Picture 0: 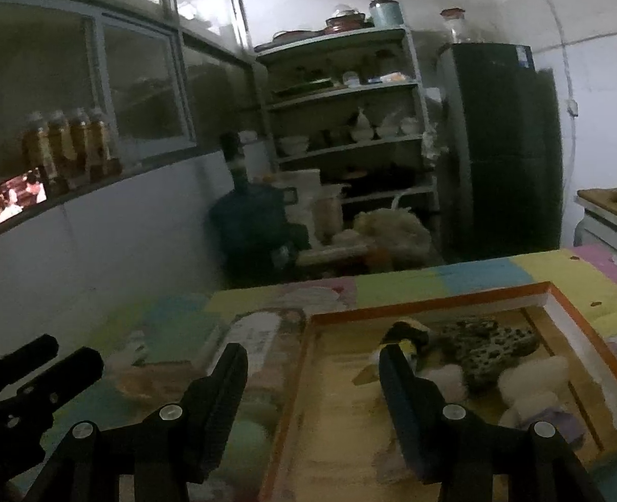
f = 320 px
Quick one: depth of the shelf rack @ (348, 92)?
5.7 ft
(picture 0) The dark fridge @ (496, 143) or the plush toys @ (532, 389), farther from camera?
the dark fridge
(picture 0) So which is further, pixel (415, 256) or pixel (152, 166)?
pixel (415, 256)
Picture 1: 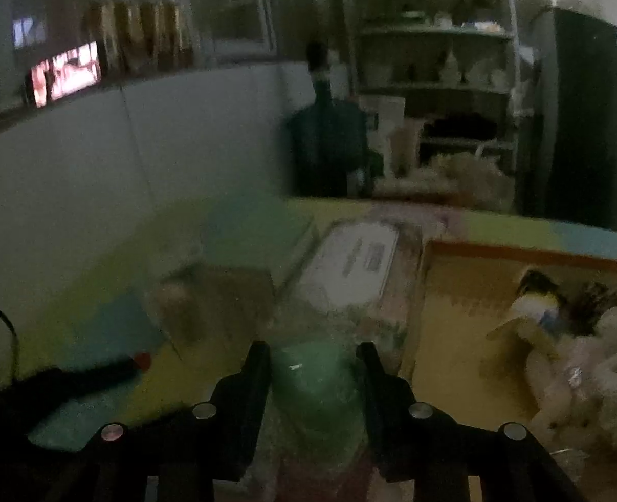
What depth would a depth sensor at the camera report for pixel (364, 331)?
0.5 ft
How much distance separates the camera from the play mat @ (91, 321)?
1.0 ft
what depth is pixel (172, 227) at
1.6 ft
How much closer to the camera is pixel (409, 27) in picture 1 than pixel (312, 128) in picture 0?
2.1 ft
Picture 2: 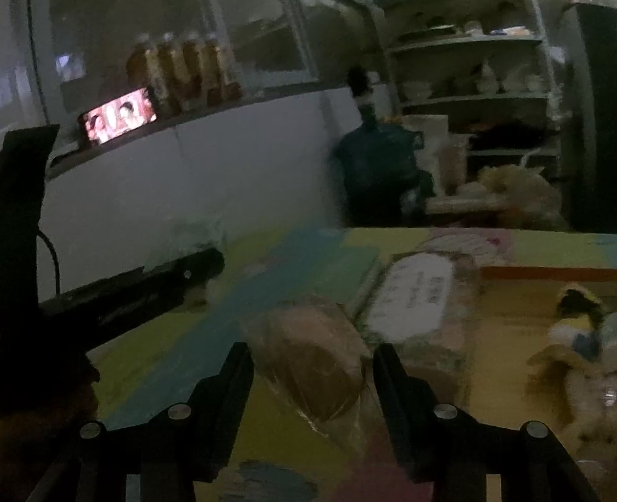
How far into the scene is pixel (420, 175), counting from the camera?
3.3 ft
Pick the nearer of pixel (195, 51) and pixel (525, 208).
pixel (195, 51)
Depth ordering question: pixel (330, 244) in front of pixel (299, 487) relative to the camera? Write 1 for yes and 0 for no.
0
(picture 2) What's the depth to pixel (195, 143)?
1.8 ft
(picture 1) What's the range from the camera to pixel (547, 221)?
1.1 ft
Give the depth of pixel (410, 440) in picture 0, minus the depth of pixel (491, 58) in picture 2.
-4.5 ft
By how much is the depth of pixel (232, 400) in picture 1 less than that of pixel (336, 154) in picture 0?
6.6 ft
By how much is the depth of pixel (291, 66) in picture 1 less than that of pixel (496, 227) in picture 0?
2.3 ft
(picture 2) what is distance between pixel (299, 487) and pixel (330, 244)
1.2 ft
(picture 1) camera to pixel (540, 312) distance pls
0.5 ft
